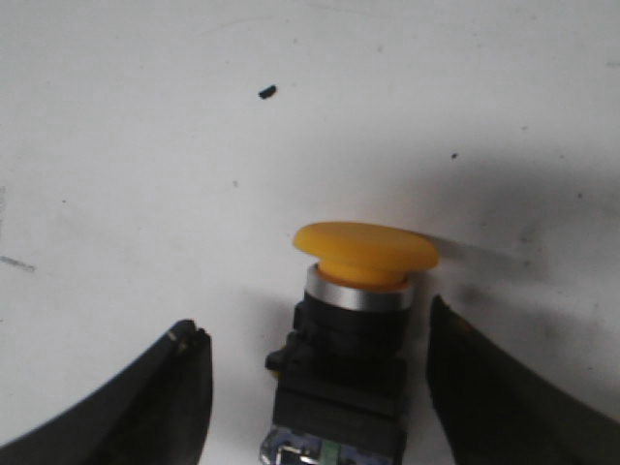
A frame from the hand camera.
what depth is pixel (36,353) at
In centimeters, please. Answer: 18
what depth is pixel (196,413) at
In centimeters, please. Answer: 11
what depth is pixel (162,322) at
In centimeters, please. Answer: 16
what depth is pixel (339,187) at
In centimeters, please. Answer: 14
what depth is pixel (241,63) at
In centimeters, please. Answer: 15
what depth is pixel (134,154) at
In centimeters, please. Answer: 16
